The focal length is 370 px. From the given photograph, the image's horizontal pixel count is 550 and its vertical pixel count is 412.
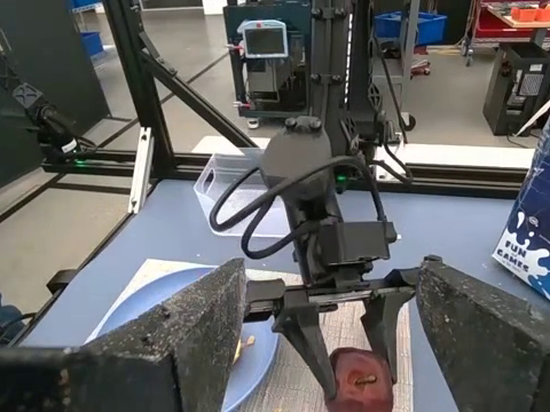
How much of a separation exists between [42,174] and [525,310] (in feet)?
10.046

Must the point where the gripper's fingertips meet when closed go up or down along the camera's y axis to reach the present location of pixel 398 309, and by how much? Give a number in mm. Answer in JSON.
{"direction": "down", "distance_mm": 75}

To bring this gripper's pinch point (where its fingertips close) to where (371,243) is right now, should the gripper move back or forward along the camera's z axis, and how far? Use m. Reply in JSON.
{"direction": "forward", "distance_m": 0.188}

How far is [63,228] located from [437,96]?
116.31 inches

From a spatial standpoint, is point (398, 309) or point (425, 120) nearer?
point (398, 309)

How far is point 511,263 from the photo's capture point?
1.421ft

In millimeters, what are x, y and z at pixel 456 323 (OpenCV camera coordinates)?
(40, 26, 79)

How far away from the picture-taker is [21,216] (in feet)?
7.264

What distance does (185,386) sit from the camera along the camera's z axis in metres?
0.063

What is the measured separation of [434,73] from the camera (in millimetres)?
3583

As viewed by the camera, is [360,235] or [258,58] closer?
[360,235]

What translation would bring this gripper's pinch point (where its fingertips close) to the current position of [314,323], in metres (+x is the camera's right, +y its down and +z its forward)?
(0.018, 0.079, 0.198)

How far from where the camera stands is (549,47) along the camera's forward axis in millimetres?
2430

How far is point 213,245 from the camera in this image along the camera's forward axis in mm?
547

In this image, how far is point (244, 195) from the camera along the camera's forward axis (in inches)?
25.51

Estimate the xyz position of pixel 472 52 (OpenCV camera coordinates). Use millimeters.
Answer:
(2042, -1590, 3680)

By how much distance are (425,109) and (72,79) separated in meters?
2.797

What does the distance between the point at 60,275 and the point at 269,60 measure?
7.769 ft

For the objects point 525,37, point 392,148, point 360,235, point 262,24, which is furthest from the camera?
point 525,37

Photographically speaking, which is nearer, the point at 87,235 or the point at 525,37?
the point at 87,235

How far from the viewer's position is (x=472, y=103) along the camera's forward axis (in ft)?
9.598

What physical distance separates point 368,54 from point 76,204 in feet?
7.281

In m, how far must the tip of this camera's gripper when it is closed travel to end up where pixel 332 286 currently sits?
0.234

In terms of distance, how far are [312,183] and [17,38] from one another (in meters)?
2.920

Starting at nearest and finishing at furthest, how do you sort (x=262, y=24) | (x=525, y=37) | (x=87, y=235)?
(x=87, y=235) < (x=262, y=24) < (x=525, y=37)

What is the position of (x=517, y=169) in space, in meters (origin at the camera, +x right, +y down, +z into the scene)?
(0.407, -0.061, 0.595)

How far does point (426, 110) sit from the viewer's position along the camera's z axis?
289.6cm
